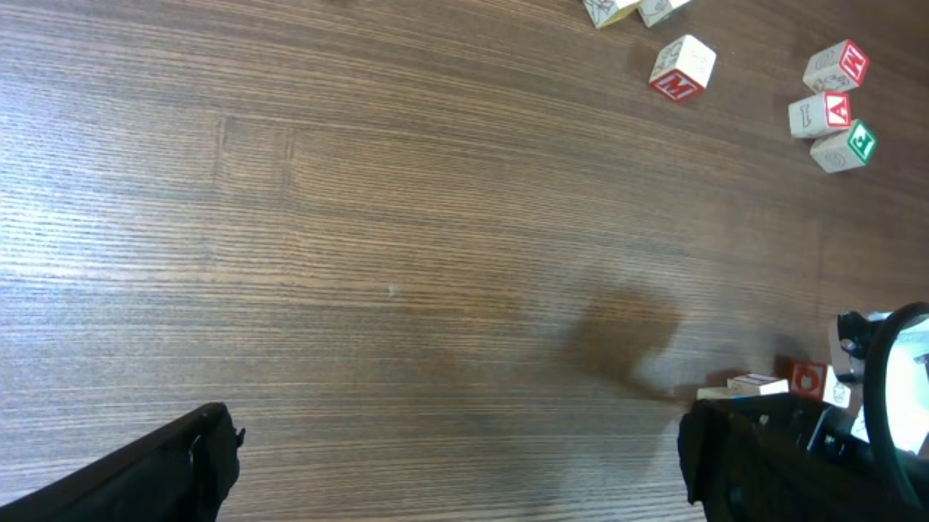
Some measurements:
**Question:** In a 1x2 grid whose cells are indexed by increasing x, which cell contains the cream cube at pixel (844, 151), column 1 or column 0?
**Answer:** column 1

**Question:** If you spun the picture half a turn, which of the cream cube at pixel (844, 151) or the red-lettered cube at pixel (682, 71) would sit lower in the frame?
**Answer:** the red-lettered cube

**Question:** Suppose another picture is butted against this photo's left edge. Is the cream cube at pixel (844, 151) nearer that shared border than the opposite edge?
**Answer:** no

